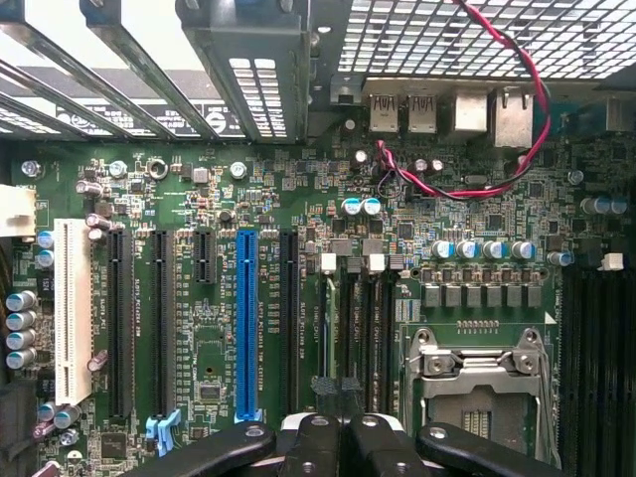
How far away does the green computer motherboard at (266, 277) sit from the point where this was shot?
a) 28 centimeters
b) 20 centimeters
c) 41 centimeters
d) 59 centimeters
b) 20 centimeters
